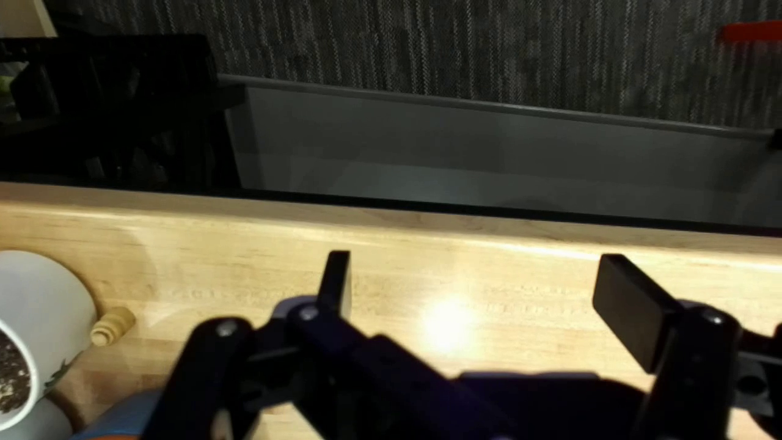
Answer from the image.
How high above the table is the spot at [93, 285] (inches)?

0.0 inches

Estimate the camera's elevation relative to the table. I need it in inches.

9.2 inches

